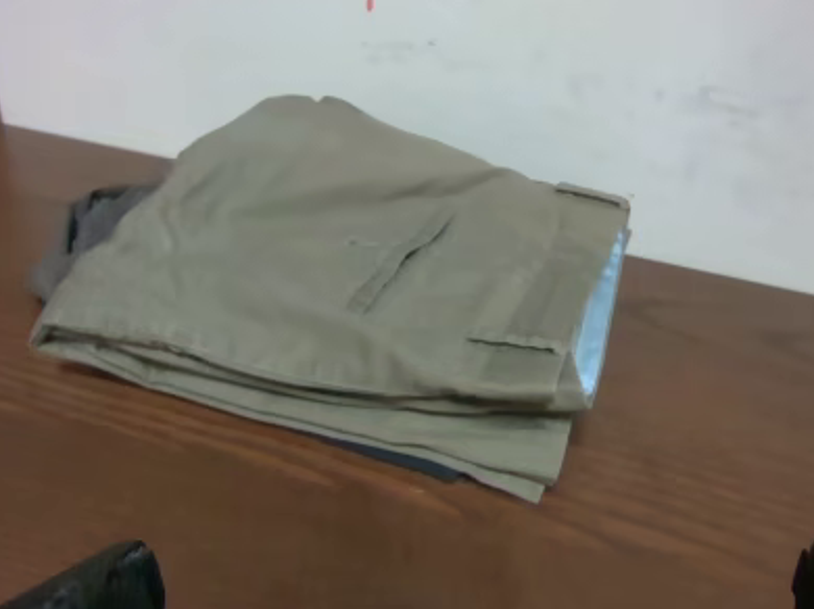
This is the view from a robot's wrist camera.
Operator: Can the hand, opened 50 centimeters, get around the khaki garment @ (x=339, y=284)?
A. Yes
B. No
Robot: A. Yes
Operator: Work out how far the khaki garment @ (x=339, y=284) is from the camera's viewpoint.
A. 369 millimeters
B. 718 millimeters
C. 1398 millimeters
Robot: A. 369 millimeters
